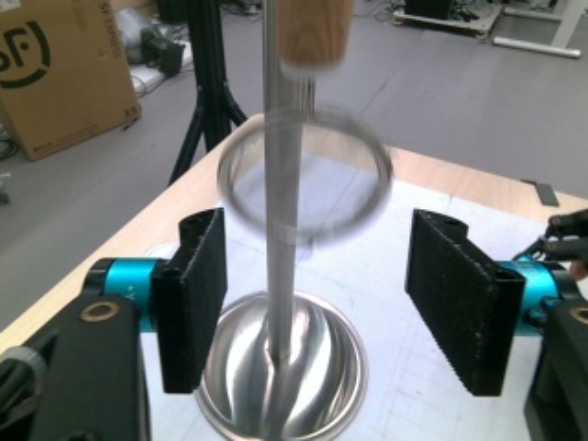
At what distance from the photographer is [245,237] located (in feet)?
1.460

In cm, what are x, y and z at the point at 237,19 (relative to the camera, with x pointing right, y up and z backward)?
(-42.2, 150.9, -296.6)

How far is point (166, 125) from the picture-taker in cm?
183.5

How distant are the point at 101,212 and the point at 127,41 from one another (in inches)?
47.48

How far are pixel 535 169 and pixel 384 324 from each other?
1566 mm

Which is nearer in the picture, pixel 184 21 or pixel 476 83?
pixel 476 83

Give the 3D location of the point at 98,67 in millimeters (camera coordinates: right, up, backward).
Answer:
(-812, 637, -1616)

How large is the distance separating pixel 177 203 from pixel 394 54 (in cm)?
234.9

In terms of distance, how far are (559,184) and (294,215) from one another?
1688mm

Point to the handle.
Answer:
(313, 32)

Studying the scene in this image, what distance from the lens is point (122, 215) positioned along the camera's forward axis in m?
1.380

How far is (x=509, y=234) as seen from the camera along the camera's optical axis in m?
0.467

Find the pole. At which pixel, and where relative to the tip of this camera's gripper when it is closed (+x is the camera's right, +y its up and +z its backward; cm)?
(280, 228), offset (-1.4, 0.3, -11.9)

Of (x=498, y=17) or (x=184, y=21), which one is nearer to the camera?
(x=184, y=21)

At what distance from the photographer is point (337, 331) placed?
1.176ft

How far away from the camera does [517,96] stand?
2107 millimetres

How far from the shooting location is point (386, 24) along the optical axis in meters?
2.889

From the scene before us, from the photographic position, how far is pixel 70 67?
5.034 feet

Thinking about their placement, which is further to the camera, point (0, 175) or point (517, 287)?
point (0, 175)
